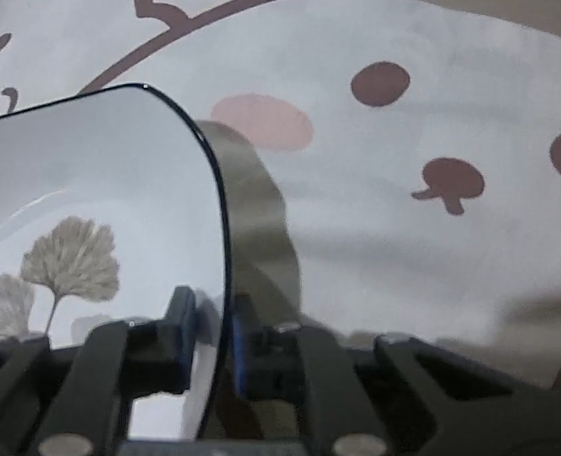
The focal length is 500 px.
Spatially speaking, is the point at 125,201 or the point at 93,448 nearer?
the point at 93,448

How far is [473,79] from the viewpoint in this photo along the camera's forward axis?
216 millimetres

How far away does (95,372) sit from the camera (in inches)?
3.01

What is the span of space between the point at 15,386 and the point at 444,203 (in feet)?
0.562

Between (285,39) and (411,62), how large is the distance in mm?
67

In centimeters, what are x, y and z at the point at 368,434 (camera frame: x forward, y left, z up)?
(6.5, -1.3, -2.9)

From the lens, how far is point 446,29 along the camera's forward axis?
9.08 inches

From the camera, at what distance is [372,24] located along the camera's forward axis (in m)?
0.241

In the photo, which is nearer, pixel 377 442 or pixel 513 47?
pixel 377 442

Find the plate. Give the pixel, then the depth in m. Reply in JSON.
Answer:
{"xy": [79, 199], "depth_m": 0.196}

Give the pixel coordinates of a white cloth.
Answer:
(447, 166)

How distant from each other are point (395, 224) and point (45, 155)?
150mm

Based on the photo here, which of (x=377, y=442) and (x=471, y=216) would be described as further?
(x=471, y=216)

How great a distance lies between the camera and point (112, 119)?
179 millimetres

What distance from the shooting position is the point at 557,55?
213mm

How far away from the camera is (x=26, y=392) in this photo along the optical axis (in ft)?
0.238

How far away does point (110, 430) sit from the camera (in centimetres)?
6.2

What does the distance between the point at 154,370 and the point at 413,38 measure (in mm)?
207

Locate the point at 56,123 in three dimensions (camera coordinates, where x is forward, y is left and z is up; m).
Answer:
(0.187, 0.092, 0.043)
